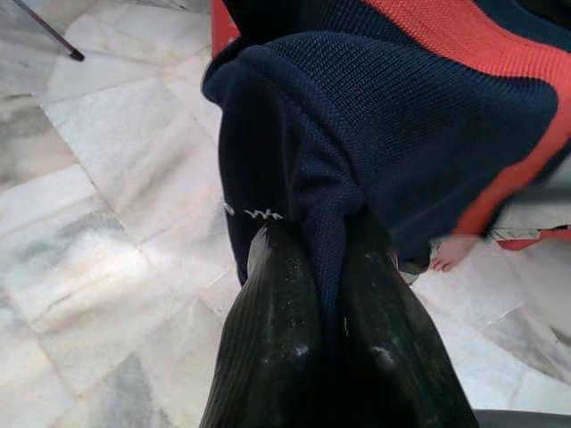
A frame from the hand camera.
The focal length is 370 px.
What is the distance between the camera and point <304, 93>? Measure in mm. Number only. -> 78
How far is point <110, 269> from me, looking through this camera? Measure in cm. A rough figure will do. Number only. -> 84
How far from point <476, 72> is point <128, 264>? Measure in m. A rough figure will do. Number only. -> 0.88
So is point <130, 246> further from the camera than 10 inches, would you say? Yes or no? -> Yes
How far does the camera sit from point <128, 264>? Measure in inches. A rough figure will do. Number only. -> 33
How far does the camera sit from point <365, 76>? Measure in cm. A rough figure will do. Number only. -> 8
